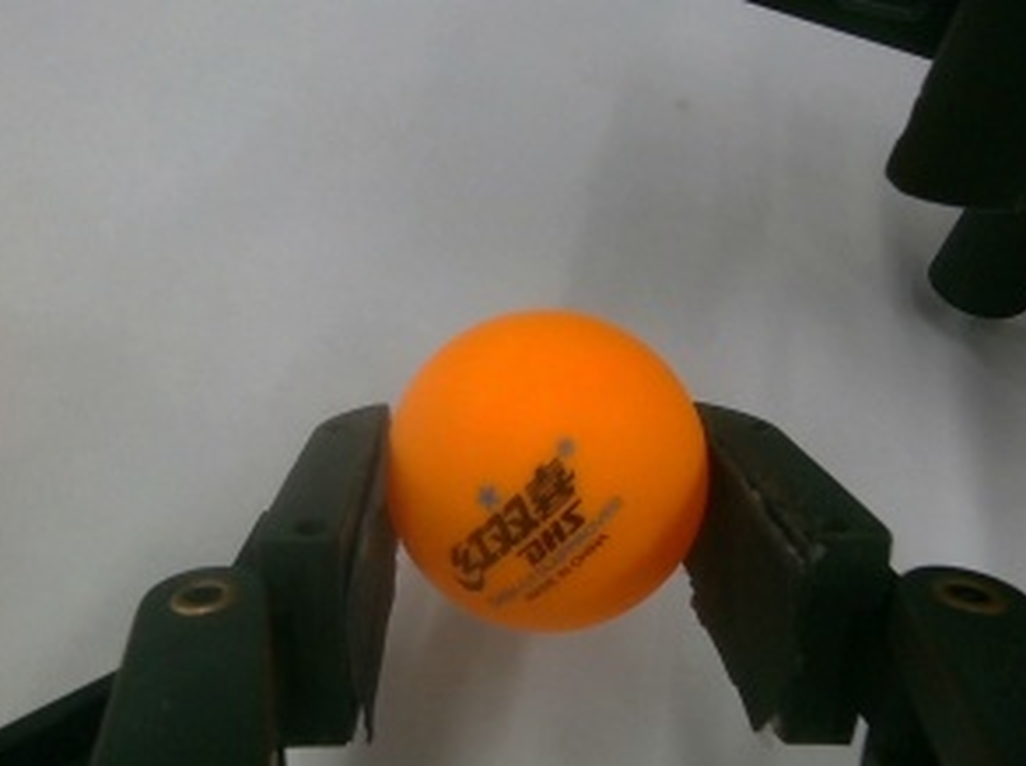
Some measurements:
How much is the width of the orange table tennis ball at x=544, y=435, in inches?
The estimated width of the orange table tennis ball at x=544, y=435 is 1.3 inches.
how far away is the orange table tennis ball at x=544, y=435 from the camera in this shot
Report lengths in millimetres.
The depth of the orange table tennis ball at x=544, y=435 is 69 millimetres.
